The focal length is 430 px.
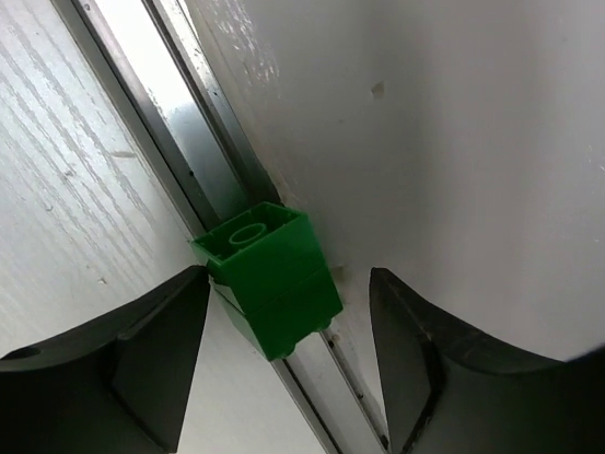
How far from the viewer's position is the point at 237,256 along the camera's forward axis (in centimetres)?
12.5

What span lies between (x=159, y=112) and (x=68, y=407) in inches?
3.75

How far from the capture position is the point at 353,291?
163 mm

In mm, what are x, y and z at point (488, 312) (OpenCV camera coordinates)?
(77, 35, 177)

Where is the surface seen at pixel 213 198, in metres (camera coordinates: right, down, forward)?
(-0.030, -0.010, 0.146)

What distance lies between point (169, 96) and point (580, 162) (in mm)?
146

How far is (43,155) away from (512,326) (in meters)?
0.189

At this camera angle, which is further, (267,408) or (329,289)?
(267,408)

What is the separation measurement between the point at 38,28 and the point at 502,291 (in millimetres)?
184

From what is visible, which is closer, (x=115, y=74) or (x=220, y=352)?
(x=115, y=74)

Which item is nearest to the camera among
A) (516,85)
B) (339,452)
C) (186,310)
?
(186,310)

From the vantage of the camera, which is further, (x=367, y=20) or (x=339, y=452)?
(x=339, y=452)

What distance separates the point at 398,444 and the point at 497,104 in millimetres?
111

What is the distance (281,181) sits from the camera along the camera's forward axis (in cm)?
14.3

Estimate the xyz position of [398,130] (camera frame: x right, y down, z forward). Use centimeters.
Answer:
(3.2, -3.2, 14.2)

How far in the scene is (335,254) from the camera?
0.512 ft

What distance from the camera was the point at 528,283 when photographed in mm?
175

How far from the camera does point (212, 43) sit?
0.125 metres

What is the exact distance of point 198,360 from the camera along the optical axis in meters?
0.169

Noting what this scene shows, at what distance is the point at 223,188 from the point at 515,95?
0.103m

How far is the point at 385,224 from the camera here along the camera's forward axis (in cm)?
15.5

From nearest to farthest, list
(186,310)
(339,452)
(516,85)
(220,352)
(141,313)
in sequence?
(141,313), (186,310), (516,85), (220,352), (339,452)

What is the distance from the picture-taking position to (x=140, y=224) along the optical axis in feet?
0.476
